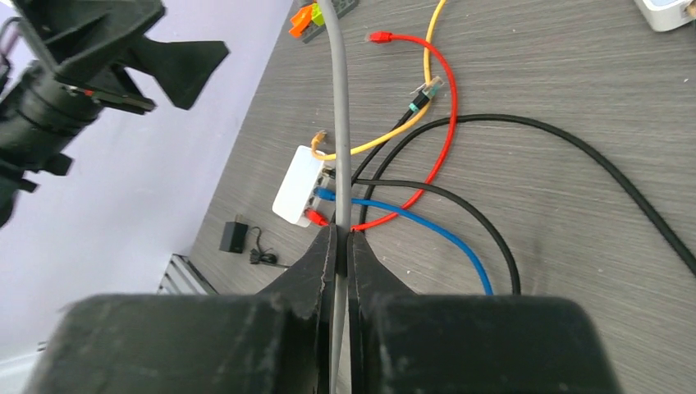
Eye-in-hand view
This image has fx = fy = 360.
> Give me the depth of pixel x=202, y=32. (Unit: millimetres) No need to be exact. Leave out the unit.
708
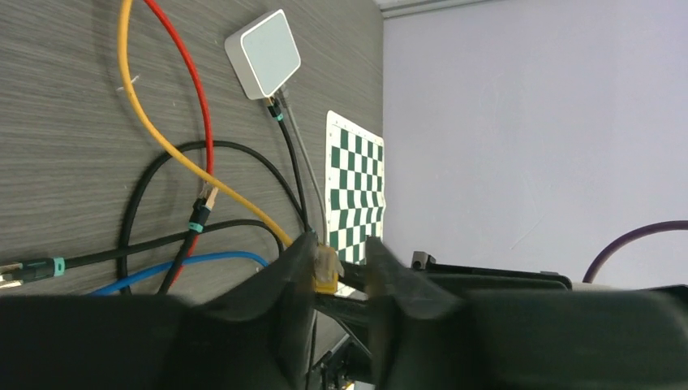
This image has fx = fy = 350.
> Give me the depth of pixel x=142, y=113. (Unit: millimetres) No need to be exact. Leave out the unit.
268
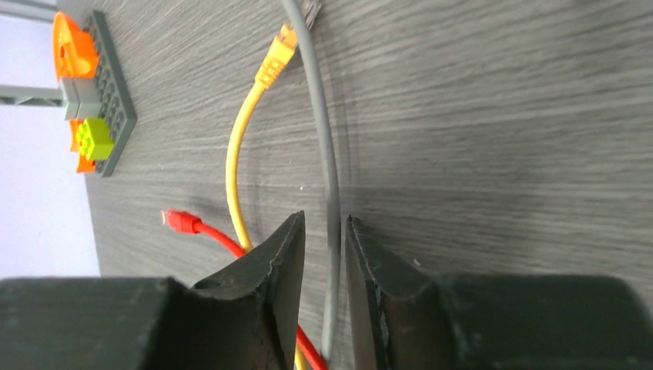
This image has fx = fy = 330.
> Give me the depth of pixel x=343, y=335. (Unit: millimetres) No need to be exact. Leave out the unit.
167
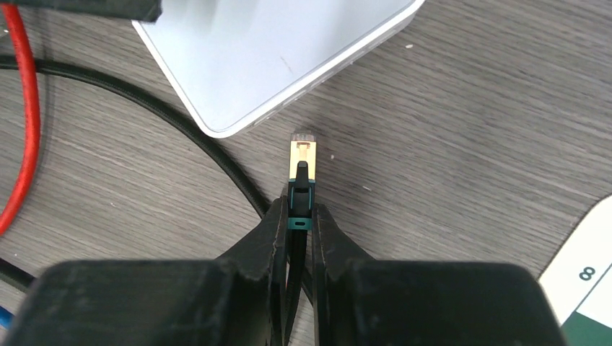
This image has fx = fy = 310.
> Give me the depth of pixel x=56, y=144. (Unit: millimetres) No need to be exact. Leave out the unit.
168
